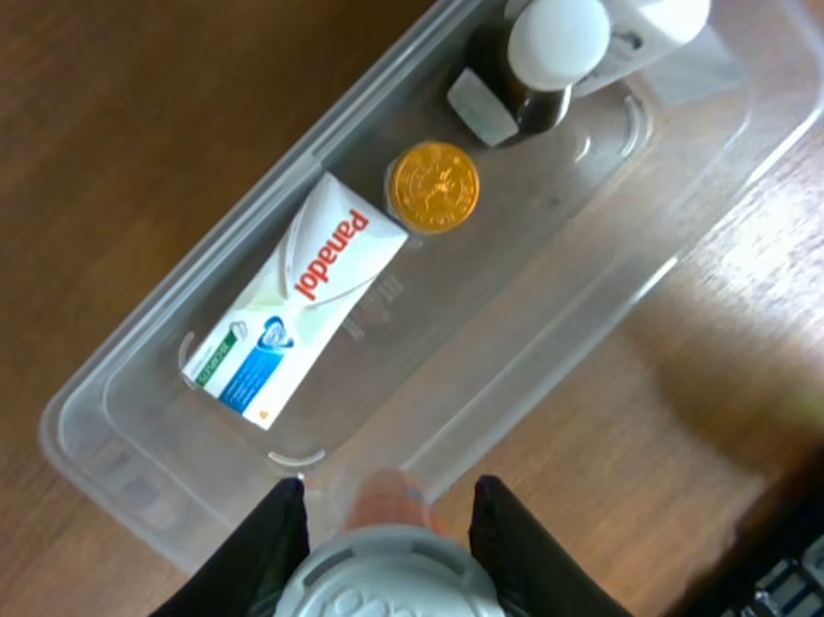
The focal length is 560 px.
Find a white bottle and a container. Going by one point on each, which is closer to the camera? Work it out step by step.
White bottle: at (656, 23), depth ≈ 20.4 cm
Container: at (499, 298), depth ≈ 31.8 cm
Depths: 20.4 < 31.8
Closer: white bottle
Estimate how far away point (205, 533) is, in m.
0.240
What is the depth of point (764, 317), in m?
0.339
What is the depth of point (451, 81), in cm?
29.6
